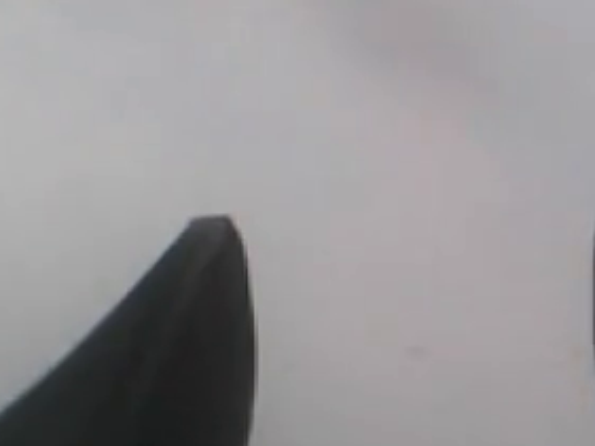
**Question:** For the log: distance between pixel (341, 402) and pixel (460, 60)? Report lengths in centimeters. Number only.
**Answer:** 9.0

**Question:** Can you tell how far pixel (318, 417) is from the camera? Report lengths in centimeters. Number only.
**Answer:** 26.2

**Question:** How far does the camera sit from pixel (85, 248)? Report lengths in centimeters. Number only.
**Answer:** 26.1

